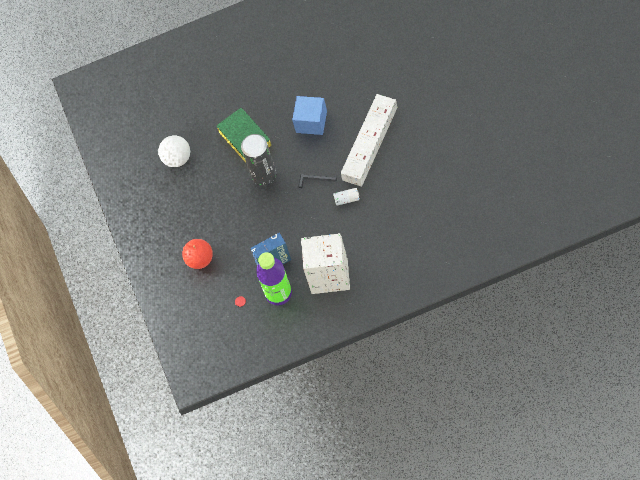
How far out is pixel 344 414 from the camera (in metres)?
3.99

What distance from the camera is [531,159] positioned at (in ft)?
11.56

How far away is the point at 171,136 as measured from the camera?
11.781 ft

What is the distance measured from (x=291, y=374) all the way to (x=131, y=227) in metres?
0.67

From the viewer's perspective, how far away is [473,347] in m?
4.02

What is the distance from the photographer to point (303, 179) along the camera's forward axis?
3567 mm

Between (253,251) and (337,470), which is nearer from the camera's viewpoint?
(253,251)

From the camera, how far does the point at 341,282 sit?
11.209 ft

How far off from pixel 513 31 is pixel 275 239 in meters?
0.71

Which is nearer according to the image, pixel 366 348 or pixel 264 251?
pixel 264 251

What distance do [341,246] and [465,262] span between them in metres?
0.27

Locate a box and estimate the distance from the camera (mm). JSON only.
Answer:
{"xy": [273, 248], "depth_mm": 3421}

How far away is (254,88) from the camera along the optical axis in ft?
12.08

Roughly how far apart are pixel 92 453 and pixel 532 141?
1.10m

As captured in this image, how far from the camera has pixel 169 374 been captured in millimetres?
3423

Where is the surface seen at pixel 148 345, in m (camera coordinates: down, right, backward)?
(0.254, -0.413, -4.127)

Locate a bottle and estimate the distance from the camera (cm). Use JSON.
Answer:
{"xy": [273, 279], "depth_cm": 335.2}

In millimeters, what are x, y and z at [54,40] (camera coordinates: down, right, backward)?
(-529, -703, -4542)

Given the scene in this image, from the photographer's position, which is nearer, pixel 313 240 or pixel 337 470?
pixel 313 240
